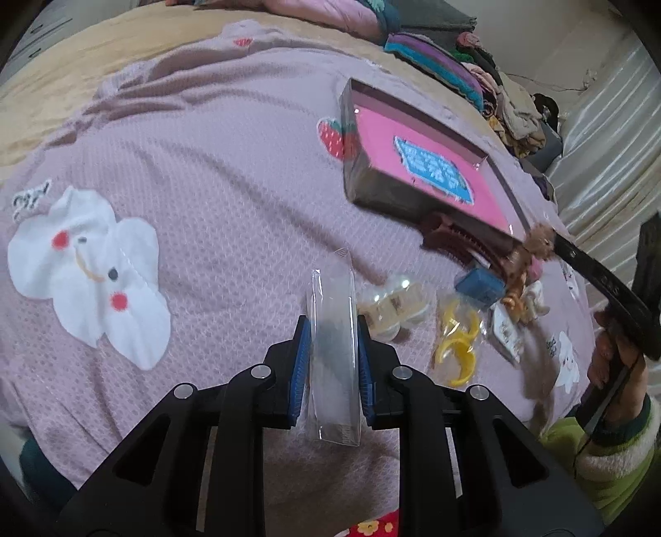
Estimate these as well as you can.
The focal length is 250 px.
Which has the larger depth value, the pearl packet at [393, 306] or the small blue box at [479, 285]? The small blue box.
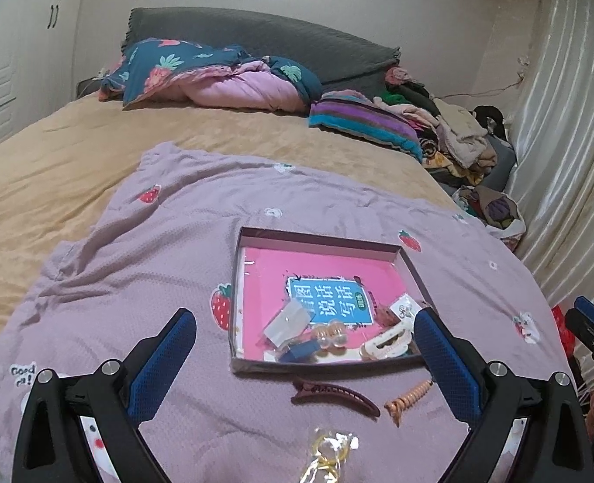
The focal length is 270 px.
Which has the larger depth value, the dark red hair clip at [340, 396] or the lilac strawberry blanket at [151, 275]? The lilac strawberry blanket.
